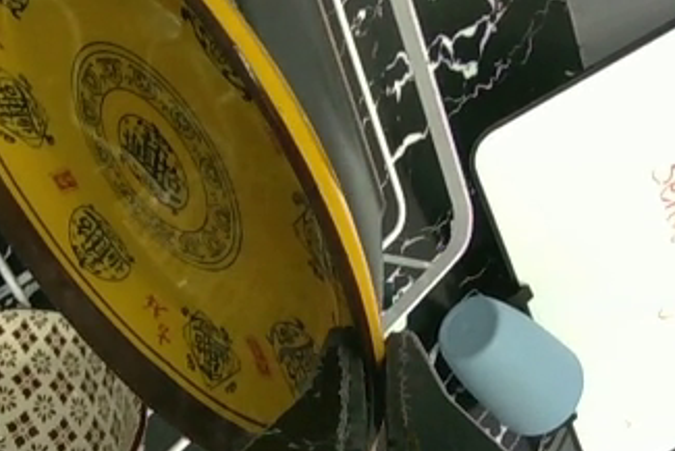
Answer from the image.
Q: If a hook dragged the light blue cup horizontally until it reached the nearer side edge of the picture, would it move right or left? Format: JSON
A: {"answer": "right"}
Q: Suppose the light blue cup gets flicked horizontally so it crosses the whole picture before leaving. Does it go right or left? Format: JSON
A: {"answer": "left"}
